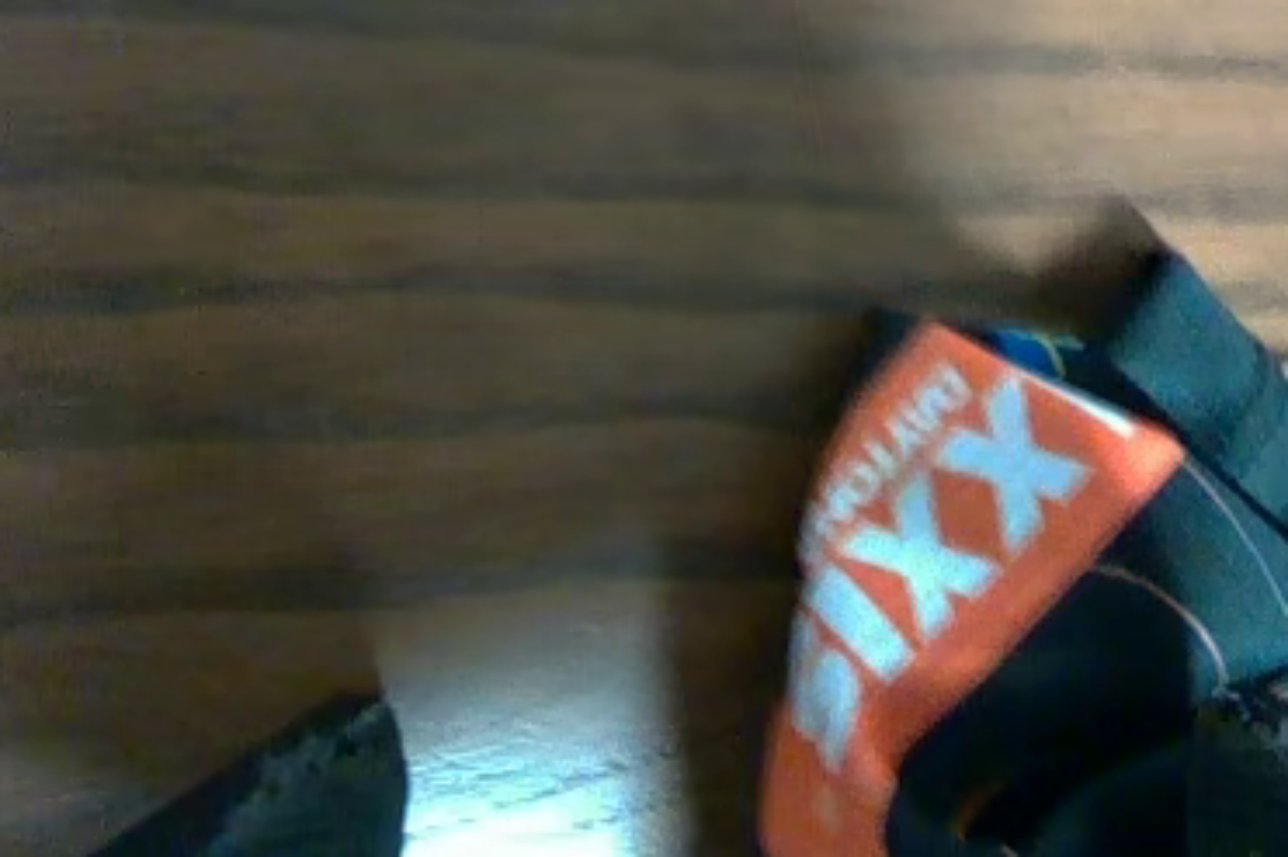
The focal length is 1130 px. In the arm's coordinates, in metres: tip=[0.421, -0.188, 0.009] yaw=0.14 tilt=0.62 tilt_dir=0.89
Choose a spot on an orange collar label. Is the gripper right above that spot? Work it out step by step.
Orange collar label: at (987, 480)
Spot straight below the gripper: (788, 747)
Gap right in the image ≈ 0.018 m
Gap up in the image ≈ 0.023 m
Image right, in the arm's axes = (cos(yaw), sin(yaw)) = (cos(0.14), sin(0.14)) = (0.990, 0.140)
Image up, in the arm's axes = (-sin(yaw), cos(yaw)) = (-0.140, 0.990)
Move = gap right × image right + gap up × image up = 0.018 × (0.990, 0.140) + 0.023 × (-0.140, 0.990) = (0.015, 0.025) m
New position = tip + move = (0.421, -0.188) + (0.015, 0.025) = (0.436, -0.163) m
Length of the move = √(0.015² + 0.025²) = 0.029 m
Lined up (within 0.02 m)? 0.029 ≥ 0.02, so no
